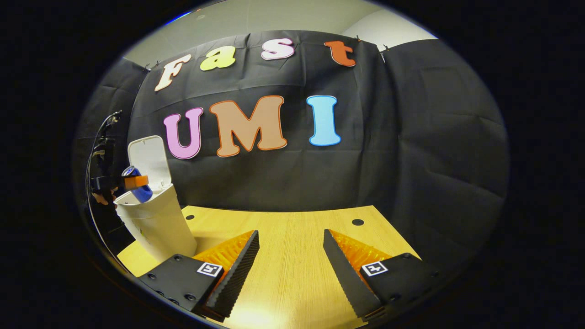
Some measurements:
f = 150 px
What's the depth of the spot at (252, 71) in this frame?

589 mm.

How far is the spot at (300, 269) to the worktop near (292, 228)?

roughly 247 mm

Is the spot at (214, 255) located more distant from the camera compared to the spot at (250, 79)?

Nope.

